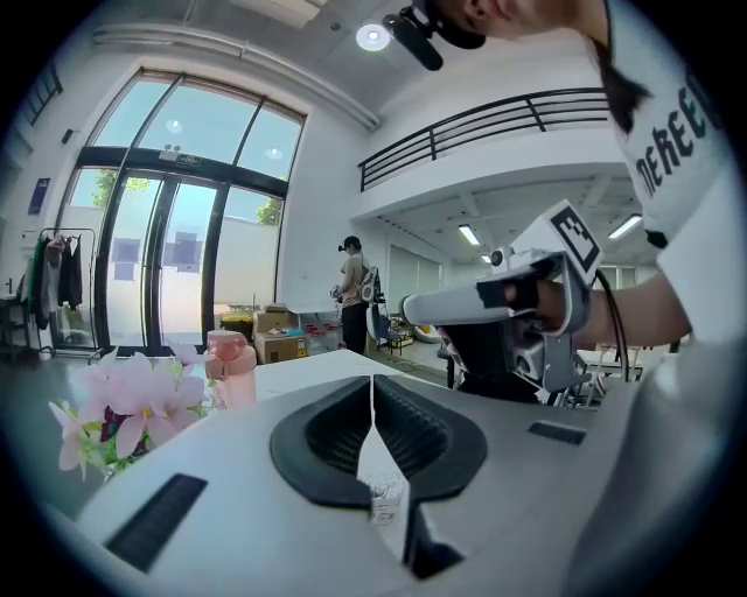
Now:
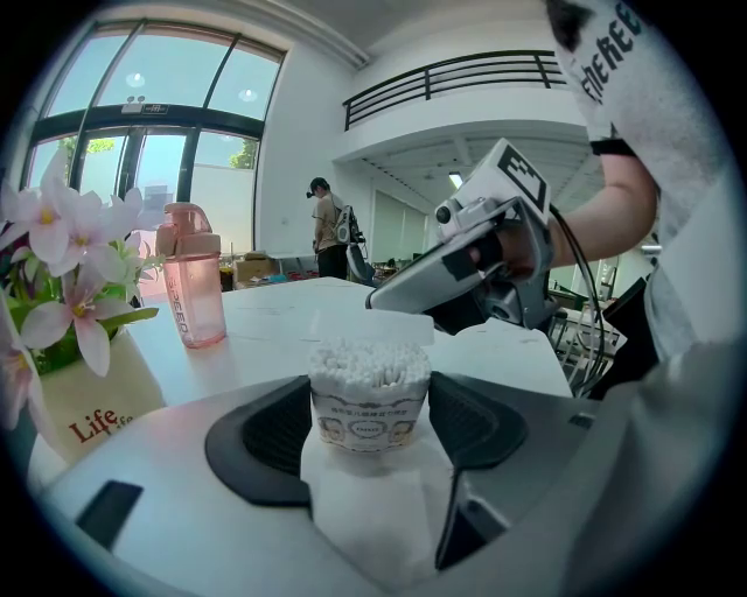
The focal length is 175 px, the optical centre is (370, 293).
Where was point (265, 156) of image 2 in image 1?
[289, 214]
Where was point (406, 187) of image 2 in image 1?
[419, 239]
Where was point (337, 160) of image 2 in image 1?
[355, 219]
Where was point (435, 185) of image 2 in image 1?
[446, 238]
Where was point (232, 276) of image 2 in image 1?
[252, 327]
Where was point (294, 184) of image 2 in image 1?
[315, 242]
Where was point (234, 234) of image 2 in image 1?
[256, 287]
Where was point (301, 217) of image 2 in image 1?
[322, 273]
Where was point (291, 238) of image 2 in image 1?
[310, 293]
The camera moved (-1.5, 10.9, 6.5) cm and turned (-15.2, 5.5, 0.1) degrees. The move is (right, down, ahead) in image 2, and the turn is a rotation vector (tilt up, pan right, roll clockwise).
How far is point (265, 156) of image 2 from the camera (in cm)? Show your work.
In image 1: (289, 214)
Lens distortion: too large to triangulate
Estimated depth: about 176.5 cm
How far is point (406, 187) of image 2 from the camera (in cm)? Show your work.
In image 1: (419, 239)
Lens distortion: too large to triangulate
Estimated depth: about 421.1 cm
